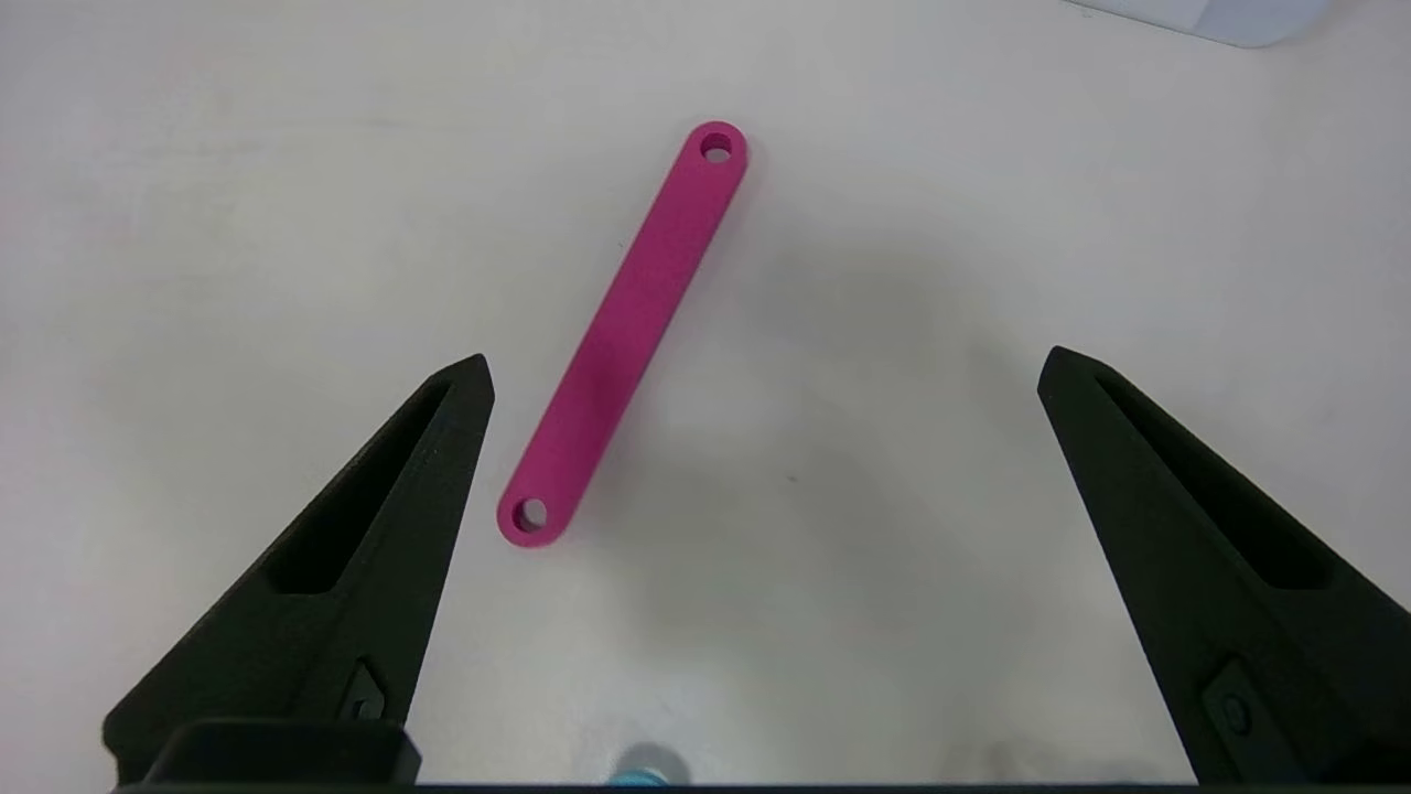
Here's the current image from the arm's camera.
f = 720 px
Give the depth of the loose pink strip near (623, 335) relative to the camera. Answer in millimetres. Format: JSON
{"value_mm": 191}
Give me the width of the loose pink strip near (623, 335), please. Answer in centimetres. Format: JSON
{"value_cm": 1.9}
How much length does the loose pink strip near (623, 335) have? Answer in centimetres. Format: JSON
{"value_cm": 12.8}
